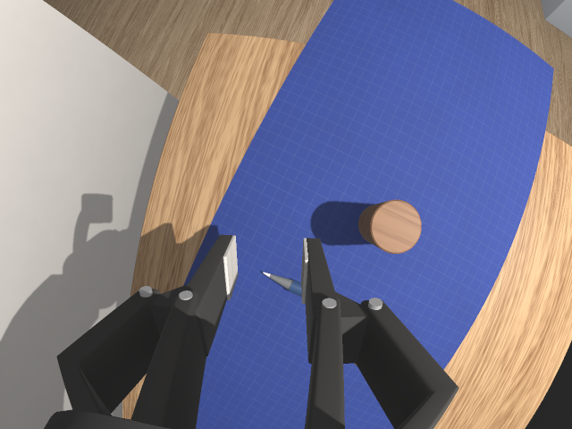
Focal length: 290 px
As for the cylinder located at x=391, y=226 and pixel x=262, y=427, the farther away is pixel x=262, y=427.
Pixel x=26, y=91 has a depth from the camera of 274 mm.
The distance between the camera and pixel x=277, y=404 comes out to 286 mm.
The image puts pixel x=16, y=159 at a depth of 296 mm.
Pixel x=293, y=405 is at a depth of 283 mm.
Pixel x=182, y=13 appears at a camera distance of 979 mm.
The depth of pixel x=135, y=24 is 1015 mm.
A straight line from pixel x=182, y=13 to the cylinder located at x=391, y=226 would be 1292 mm long.
